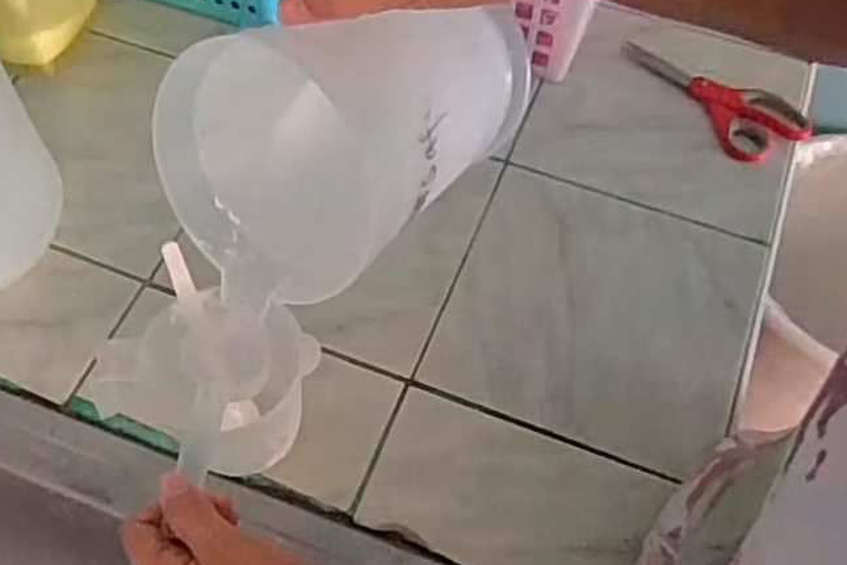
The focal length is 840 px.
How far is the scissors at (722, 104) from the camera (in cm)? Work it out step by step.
Edges: (625, 57), (811, 124)
Actual size across the view: about 15.8 cm
Apparent size = sqrt((811 - 625)^2 + (124 - 57)^2) = 198 px
Distance = focal length * actual size / apparent size = 840 * 15.8 / 198 = 67.0 cm
